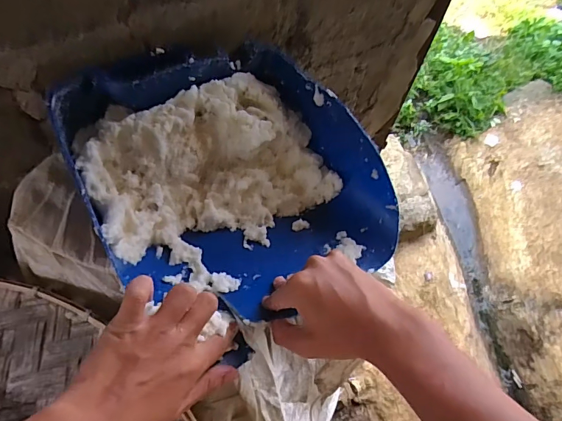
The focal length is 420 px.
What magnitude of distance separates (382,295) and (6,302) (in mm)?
402

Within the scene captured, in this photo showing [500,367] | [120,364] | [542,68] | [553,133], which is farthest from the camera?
[542,68]

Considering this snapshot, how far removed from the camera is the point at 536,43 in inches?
65.73

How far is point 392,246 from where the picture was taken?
0.500 metres

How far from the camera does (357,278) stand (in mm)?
373

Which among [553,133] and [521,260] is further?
[553,133]

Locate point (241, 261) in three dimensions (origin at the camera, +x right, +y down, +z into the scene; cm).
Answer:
(-4.5, 6.0, 49.5)

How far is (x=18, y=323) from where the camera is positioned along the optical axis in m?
0.454

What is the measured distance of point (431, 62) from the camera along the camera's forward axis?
155.5 cm

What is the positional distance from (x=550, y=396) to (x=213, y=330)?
1.083m

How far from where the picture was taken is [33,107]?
1.572 ft

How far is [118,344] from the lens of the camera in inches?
13.16

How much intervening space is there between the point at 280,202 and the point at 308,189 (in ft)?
0.142

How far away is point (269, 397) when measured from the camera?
474mm

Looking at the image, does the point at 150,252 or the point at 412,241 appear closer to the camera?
the point at 150,252

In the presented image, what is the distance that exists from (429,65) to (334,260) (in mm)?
1412

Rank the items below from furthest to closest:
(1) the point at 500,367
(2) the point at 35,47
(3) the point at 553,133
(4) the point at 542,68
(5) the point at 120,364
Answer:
(4) the point at 542,68 → (3) the point at 553,133 → (1) the point at 500,367 → (2) the point at 35,47 → (5) the point at 120,364

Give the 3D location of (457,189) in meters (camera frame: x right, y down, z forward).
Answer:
(0.621, -0.074, 1.437)

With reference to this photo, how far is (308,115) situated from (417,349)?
1.083 feet

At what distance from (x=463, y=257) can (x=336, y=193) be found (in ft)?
3.180

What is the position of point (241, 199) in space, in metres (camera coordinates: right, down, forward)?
(-0.048, -0.014, 0.523)

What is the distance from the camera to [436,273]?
46.27 inches

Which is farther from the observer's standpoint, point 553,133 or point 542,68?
point 542,68
